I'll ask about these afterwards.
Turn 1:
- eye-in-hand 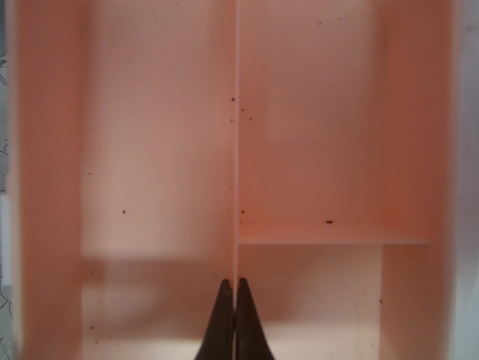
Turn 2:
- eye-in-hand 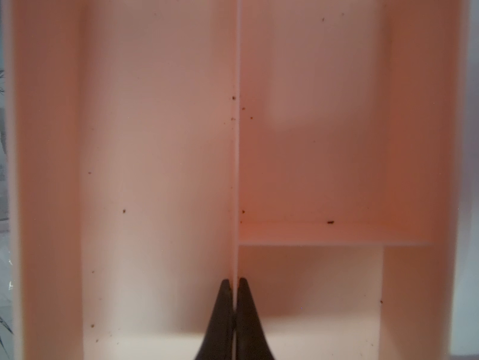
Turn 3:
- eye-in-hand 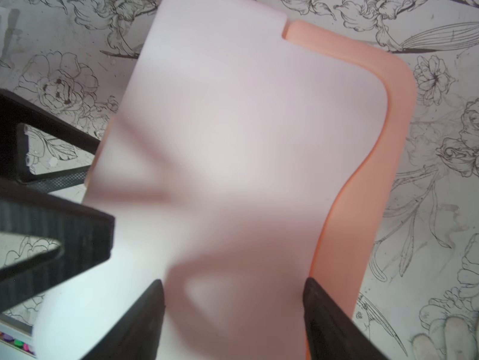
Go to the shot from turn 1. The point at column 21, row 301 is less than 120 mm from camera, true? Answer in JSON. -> {"answer": true}
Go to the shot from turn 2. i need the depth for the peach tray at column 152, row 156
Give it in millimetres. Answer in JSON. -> {"answer_mm": 97}
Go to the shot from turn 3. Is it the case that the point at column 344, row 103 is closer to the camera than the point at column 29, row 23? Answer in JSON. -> {"answer": true}
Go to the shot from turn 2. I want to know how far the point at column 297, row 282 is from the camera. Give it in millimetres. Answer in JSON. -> {"answer_mm": 111}
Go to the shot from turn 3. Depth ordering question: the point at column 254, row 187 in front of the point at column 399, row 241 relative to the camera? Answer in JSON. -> {"answer": true}
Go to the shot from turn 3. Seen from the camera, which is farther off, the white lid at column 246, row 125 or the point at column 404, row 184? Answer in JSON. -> {"answer": "point at column 404, row 184"}
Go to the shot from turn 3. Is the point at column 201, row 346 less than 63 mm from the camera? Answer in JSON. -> {"answer": false}
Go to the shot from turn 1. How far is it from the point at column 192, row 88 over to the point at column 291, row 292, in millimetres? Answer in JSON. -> {"answer_mm": 102}
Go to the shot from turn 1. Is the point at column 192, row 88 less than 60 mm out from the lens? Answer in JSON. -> {"answer": false}
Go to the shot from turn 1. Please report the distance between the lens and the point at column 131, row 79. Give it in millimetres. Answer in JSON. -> {"answer_mm": 92}
